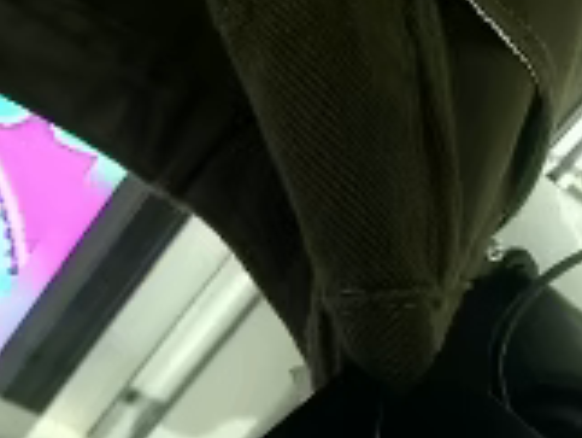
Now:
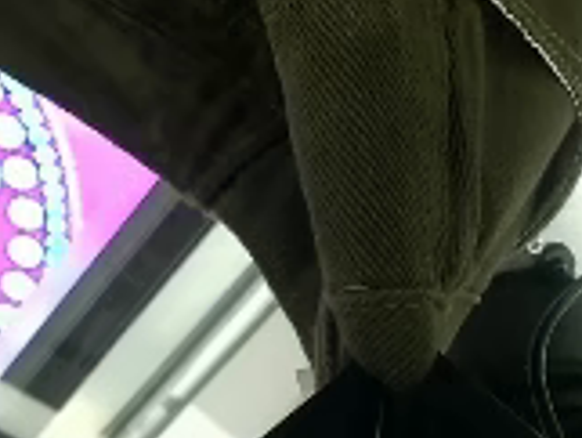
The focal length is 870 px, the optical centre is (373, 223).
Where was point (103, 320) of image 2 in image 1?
[77, 330]
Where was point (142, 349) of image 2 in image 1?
[118, 355]
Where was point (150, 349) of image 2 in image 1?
[125, 355]
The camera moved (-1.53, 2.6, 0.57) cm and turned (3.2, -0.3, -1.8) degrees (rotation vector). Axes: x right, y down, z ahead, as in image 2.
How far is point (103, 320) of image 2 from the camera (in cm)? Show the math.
Match in image 1: (77, 330)
Lens distortion: small
With the camera's turn undone = (77, 330) rotated by (-3.2, 0.3, 1.8) degrees = (76, 370)
Shift in y = 370 - 320 = 50 px
Pixels from centre = 370 - 223 = 147 px
Depth = (focal length * move down - pixels from centre * move ahead) / shift = (870 * 2.6 - 147 * 0.57) / 50 = (2262 - 83.79) / 50 = 2178.21 / 50 = 43.6 cm
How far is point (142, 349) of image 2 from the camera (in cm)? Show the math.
Match in image 1: (118, 355)
Lens distortion: small
With the camera's turn undone = (118, 355) rotated by (-3.2, 0.3, 1.8) degrees = (116, 397)
Shift in y = 397 - 349 = 48 px
Pixels from centre = 397 - 223 = 174 px
Depth = (focal length * move down - pixels from centre * move ahead) / shift = (870 * 2.6 - 174 * 0.57) / 48 = (2262 - 99.18) / 48 = 2162.82 / 48 = 45.1 cm
